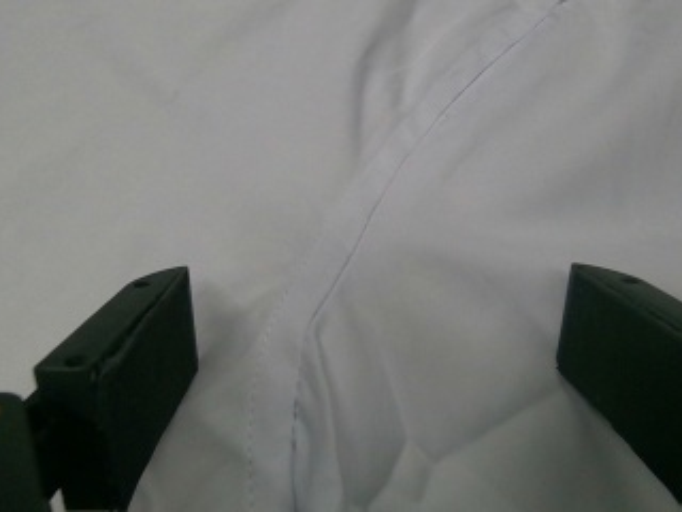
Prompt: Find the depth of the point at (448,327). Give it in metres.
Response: 0.106 metres.

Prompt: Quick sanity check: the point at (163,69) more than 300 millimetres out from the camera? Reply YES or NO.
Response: NO.

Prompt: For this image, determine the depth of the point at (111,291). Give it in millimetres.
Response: 108 millimetres.

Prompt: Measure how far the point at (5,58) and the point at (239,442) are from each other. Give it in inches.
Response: 5.7 inches.

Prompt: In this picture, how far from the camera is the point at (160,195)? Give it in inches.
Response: 4.8 inches.

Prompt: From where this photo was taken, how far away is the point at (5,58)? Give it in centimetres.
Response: 14.7 centimetres.

